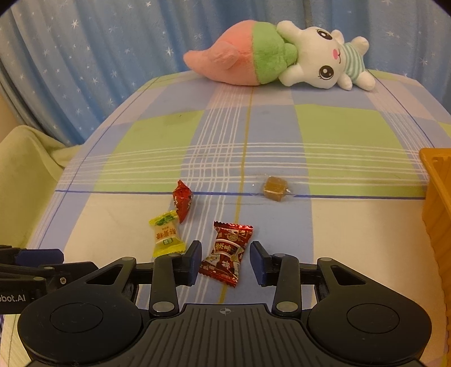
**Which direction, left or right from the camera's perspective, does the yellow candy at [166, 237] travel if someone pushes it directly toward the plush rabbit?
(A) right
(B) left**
(A)

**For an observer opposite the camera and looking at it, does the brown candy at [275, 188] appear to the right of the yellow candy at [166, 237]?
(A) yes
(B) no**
(B)

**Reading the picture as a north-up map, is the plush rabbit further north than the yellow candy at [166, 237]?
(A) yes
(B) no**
(A)

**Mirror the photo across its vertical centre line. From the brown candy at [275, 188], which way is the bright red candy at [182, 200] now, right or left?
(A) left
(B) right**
(B)

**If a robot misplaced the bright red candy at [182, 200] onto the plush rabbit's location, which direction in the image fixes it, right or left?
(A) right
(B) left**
(B)

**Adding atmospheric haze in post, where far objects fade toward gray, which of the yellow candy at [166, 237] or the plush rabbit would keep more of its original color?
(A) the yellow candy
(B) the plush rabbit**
(A)

